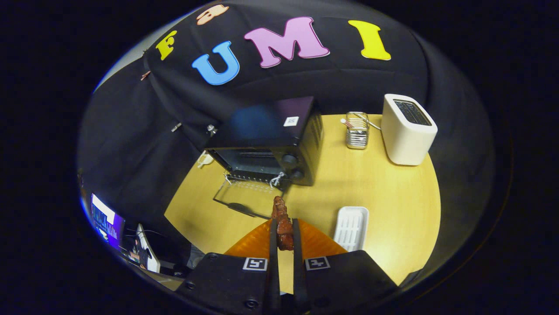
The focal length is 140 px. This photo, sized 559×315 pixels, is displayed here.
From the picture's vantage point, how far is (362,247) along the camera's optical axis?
224 mm

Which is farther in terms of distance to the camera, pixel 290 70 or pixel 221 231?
pixel 290 70

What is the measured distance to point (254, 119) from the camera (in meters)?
0.408

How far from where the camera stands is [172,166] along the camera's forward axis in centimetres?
102.9

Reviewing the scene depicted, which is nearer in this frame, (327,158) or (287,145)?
(287,145)

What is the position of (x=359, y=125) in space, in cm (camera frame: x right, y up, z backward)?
(27.4, 15.8, -44.8)

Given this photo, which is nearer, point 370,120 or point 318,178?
point 318,178

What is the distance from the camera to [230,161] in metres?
0.523

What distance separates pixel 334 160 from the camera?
1.476 feet

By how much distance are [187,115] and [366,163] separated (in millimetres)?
1269

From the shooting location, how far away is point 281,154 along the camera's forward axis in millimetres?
315

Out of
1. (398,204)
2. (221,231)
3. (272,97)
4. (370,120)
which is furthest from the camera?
(272,97)

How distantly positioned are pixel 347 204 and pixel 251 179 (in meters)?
0.305

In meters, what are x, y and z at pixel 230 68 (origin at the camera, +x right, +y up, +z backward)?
(-0.300, 0.614, -0.586)

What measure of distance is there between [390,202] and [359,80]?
0.614m

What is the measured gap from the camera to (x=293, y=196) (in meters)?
0.415

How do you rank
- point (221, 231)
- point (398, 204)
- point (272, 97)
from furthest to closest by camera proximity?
1. point (272, 97)
2. point (221, 231)
3. point (398, 204)

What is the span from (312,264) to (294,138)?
25.9 centimetres

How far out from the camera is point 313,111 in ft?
1.227

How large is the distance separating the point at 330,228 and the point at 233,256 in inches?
12.32

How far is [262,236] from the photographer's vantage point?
103 mm

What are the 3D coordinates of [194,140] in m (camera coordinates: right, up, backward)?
(-0.817, 0.238, -1.106)

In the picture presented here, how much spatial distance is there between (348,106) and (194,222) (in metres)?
0.984
